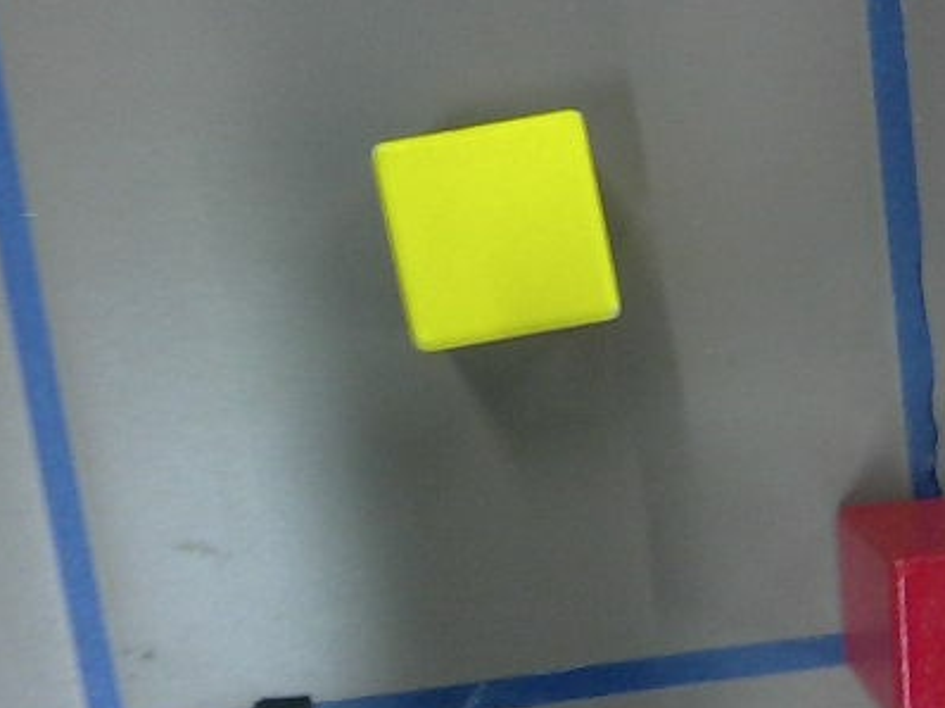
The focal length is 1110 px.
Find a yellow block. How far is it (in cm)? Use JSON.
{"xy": [495, 210], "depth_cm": 28.2}
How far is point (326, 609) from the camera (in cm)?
34.4
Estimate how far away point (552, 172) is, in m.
0.28
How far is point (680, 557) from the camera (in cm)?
34.6
